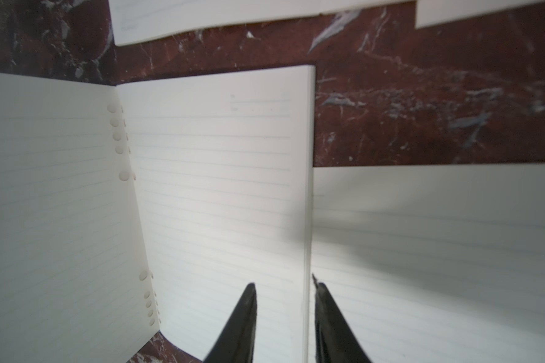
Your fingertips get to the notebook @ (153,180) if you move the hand 10.5 centimeters to the left, 1.2 centimeters up and 8.1 centimeters forward.
